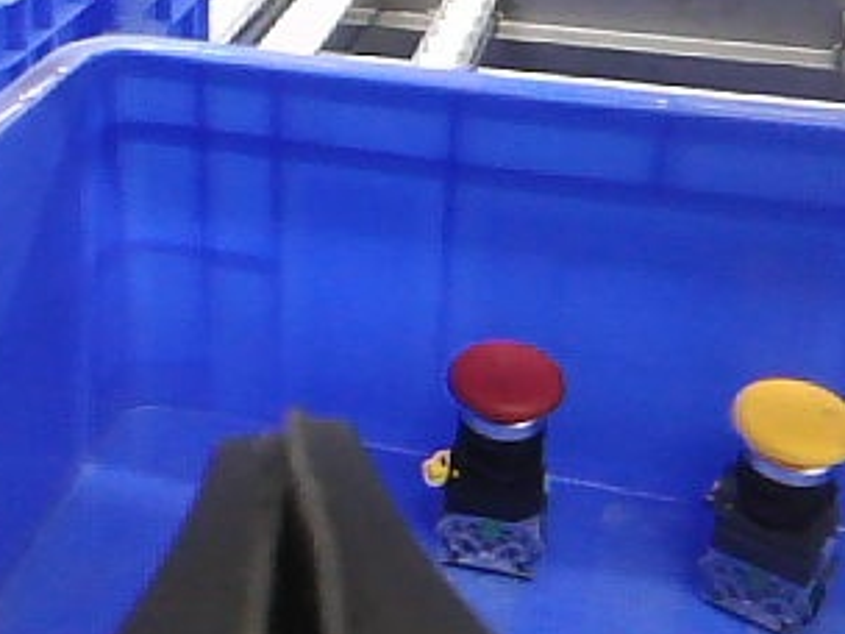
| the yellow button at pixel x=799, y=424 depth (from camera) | 16 in |
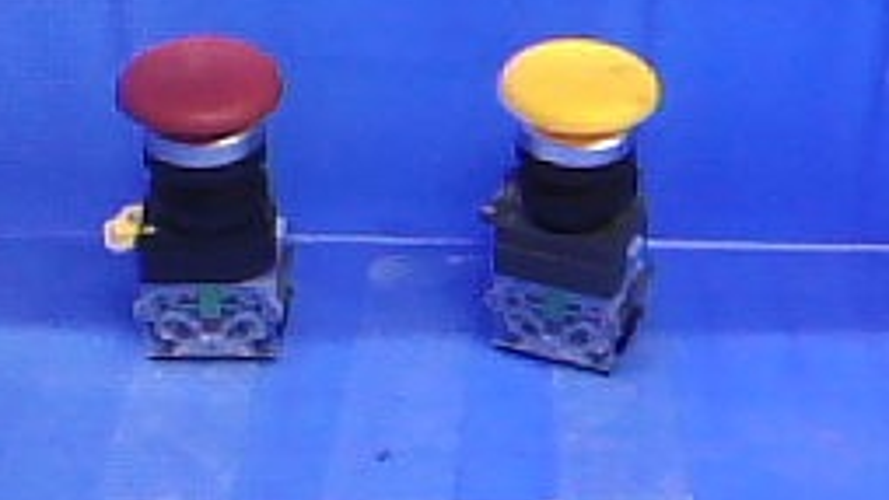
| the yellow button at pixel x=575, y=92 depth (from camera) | 16 in |
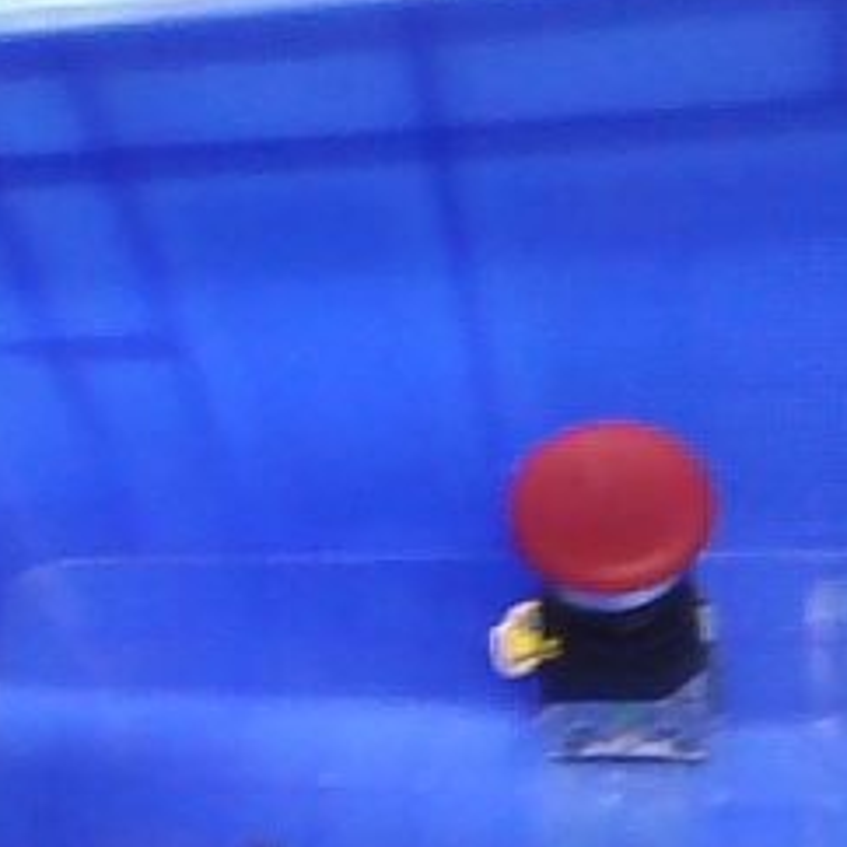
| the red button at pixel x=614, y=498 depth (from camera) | 12 in |
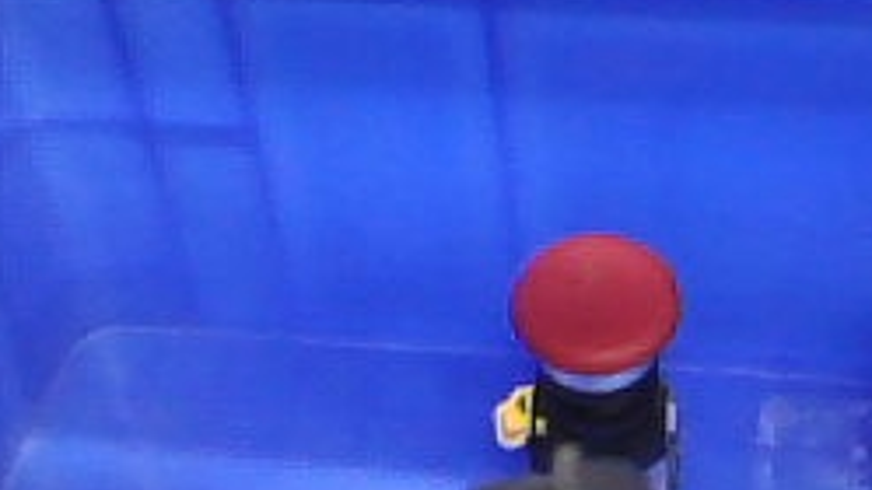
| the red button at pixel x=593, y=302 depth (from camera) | 15 in |
